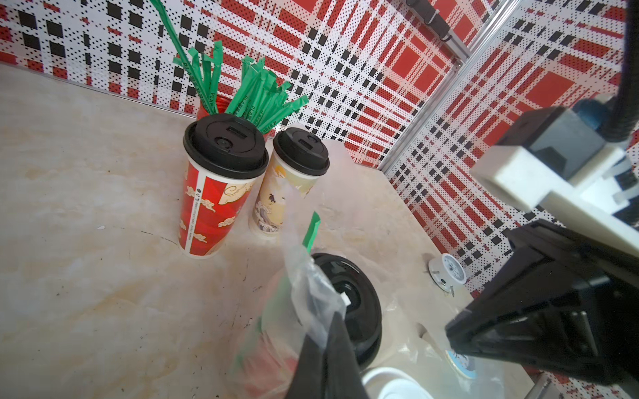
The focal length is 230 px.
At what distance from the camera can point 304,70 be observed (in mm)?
620

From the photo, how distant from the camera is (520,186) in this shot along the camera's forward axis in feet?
0.380

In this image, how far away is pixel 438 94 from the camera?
2.639 ft

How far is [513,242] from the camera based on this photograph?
174 mm

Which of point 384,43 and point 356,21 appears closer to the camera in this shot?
point 356,21

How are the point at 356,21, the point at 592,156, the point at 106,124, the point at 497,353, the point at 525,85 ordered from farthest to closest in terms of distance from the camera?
the point at 525,85 → the point at 356,21 → the point at 106,124 → the point at 497,353 → the point at 592,156

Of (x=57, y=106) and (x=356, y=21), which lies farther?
(x=356, y=21)

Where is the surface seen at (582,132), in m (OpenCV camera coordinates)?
(0.123, -0.029, 0.103)

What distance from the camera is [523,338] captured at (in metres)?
0.149

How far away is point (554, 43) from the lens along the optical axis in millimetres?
578

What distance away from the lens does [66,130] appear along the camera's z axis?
36.6cm

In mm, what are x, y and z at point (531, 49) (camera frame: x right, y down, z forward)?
(591, -393, 617)

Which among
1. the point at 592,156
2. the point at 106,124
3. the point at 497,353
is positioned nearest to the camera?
the point at 592,156

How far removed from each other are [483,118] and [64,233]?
0.959 metres

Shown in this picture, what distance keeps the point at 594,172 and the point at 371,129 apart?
2.541 feet

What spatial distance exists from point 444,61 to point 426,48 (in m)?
0.096

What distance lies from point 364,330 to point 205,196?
202 millimetres

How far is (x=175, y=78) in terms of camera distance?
21.15 inches

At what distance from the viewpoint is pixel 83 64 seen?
18.24 inches

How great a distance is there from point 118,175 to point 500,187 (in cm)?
47.3

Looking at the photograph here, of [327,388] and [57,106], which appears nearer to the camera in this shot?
[327,388]

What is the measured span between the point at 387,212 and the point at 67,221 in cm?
67.0

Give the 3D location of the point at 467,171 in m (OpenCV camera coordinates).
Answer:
(0.479, -0.085, 0.728)
